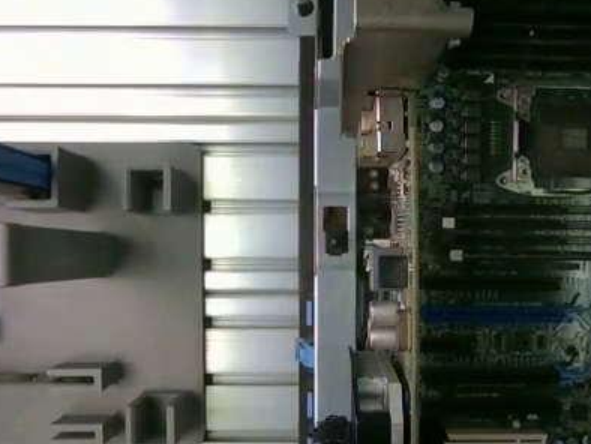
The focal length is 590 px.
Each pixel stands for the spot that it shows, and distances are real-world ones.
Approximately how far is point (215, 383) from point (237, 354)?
0.026 m

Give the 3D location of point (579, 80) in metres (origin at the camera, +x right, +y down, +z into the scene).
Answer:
(0.188, -0.094, 0.380)

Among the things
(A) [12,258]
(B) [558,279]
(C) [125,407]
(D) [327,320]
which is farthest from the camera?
(C) [125,407]

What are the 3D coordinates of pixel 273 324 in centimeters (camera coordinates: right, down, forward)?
(-1.4, 7.1, 40.7)

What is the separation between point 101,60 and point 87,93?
0.024 m

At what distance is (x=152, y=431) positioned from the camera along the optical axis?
38.5cm

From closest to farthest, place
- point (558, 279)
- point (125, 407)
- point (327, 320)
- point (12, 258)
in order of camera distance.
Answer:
1. point (327, 320)
2. point (12, 258)
3. point (558, 279)
4. point (125, 407)

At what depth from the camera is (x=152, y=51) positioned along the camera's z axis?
42.2cm

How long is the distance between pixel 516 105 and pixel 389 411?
302 millimetres

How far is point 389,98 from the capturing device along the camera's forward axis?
0.143m

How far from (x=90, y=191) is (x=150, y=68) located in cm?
9.4

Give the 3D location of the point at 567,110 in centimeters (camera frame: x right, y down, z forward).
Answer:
(17.9, -7.4, 37.9)

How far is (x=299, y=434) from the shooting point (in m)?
0.399

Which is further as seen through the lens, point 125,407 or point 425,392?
point 125,407

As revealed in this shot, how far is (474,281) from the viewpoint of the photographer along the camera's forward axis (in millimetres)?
378

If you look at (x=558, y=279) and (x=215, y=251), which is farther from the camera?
(x=215, y=251)

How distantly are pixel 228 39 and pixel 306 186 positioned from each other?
0.119 metres

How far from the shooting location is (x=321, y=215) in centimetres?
24.0

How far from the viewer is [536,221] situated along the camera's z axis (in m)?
0.377

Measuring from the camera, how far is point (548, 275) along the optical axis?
14.79 inches

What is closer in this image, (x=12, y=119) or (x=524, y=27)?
(x=524, y=27)

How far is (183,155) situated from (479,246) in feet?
0.681

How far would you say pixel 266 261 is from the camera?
1.343 feet
